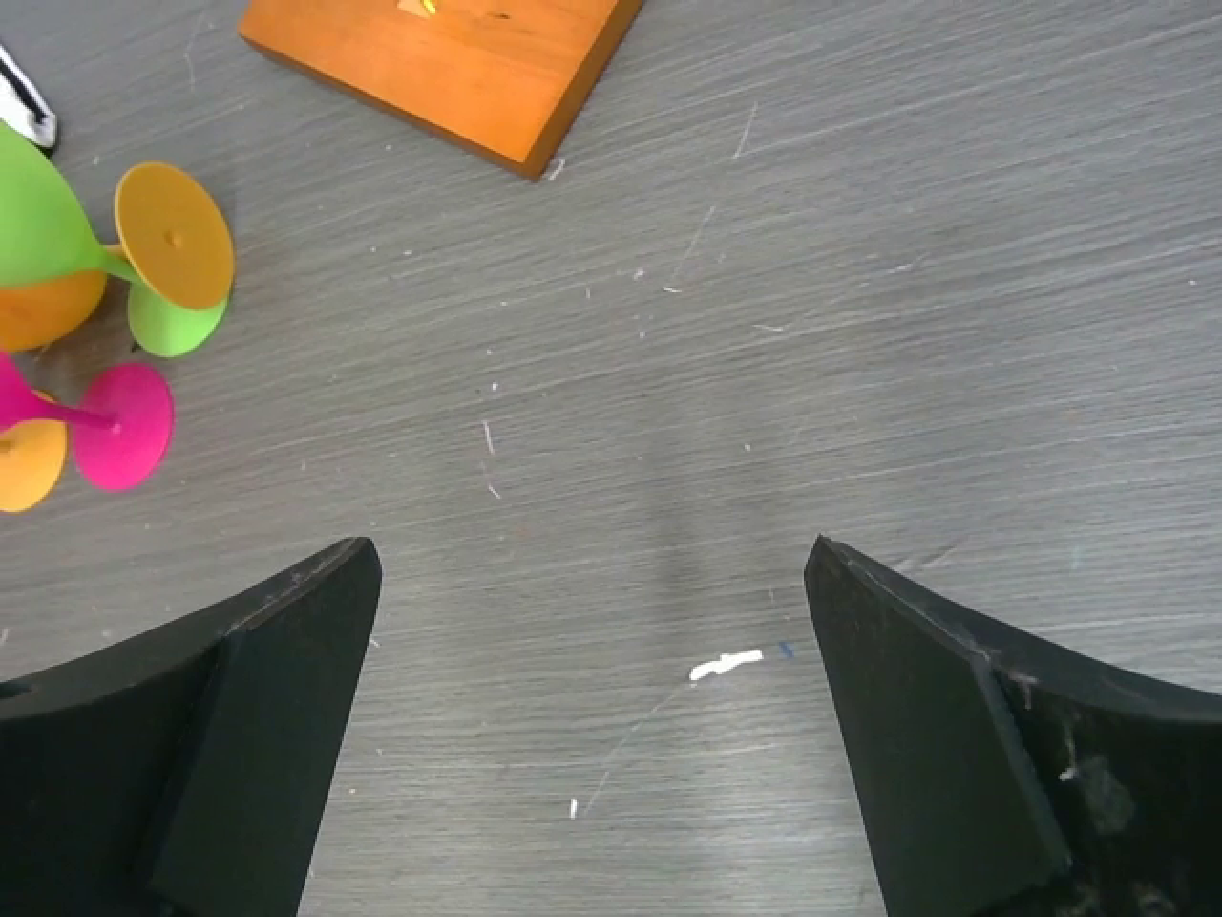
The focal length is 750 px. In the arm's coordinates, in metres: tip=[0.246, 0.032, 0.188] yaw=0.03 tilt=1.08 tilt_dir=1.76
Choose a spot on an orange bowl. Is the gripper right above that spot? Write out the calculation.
Orange bowl: pixel (41, 314)
Going straight down, the gripper lands at: (722, 583)
Error right in the picture ≈ -0.357 m
Error up in the picture ≈ 0.147 m
Picture right, in the arm's axes = (cos(yaw), sin(yaw)) = (cos(0.03), sin(0.03)) = (1.000, 0.030)
Picture up, in the arm's axes = (-sin(yaw), cos(yaw)) = (-0.030, 1.000)
Move = error right × picture right + error up × picture up = -0.357 × (1.000, 0.030) + 0.147 × (-0.030, 1.000) = (-0.361, 0.136) m
Target = tip + move = (0.246, 0.032) + (-0.361, 0.136) = (-0.115, 0.168) m
Distance to move = √((-0.361)² + 0.136²) = 0.386 m
Lined up (within 0.02 m)? 0.386 ≥ 0.02, so no
